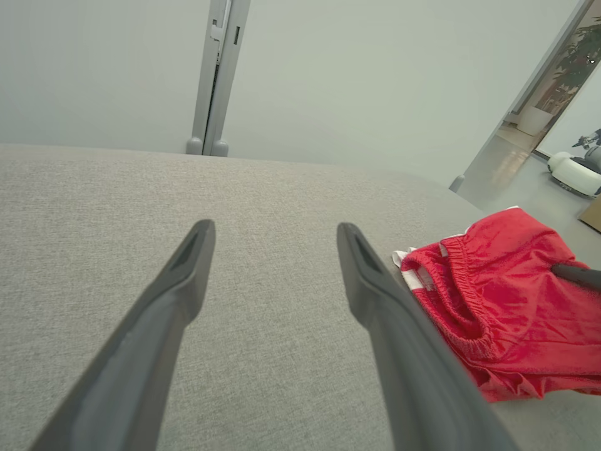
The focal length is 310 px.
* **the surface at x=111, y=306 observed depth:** 0.191 m.
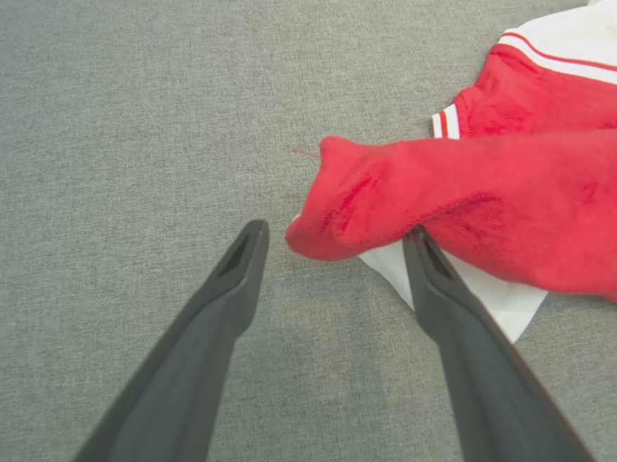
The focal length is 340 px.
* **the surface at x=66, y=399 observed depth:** 0.165 m.
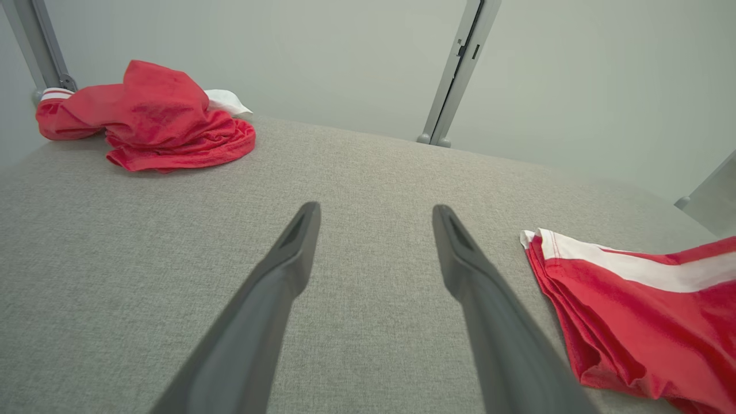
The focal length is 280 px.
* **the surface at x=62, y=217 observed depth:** 0.226 m.
